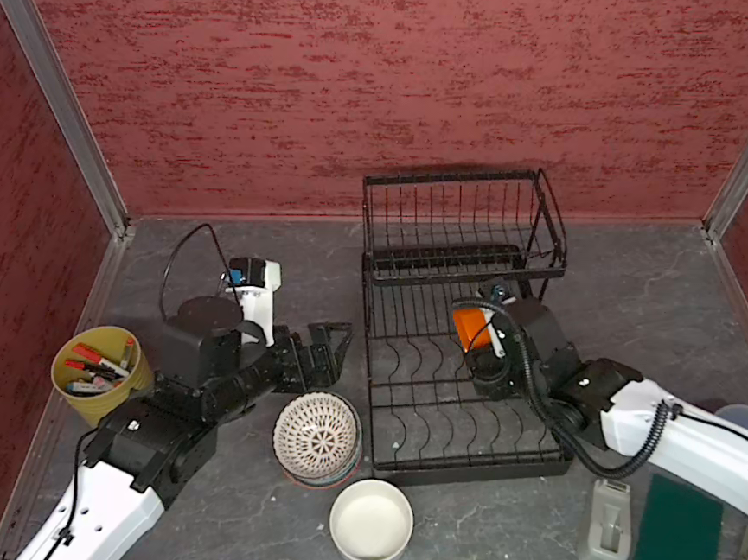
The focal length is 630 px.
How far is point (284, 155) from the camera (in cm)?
115.4
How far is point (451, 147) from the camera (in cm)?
112.7
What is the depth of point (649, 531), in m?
0.862
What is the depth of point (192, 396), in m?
0.539
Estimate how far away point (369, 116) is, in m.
1.081
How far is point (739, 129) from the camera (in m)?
1.113
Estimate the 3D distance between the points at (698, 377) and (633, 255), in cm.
27.5
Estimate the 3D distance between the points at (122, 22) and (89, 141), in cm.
24.8
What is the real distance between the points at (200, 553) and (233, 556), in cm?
4.4
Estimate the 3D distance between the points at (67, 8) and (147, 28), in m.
0.118
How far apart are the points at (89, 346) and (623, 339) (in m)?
0.847
